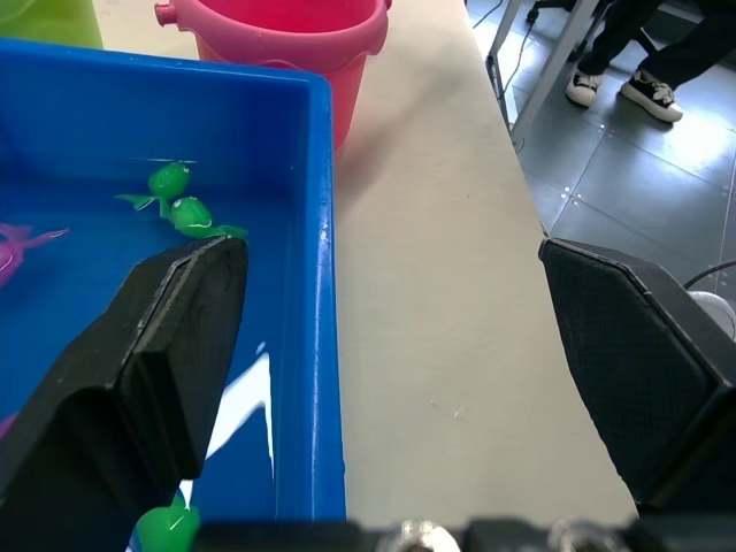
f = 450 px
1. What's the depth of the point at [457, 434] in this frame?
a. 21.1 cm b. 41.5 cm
a.
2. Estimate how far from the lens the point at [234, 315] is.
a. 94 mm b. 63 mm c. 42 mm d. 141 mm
a.
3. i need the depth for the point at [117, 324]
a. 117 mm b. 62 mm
b.
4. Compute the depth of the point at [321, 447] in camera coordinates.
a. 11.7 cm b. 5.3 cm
a.
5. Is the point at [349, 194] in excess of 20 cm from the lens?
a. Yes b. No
a.
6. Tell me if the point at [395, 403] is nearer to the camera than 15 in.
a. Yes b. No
a.
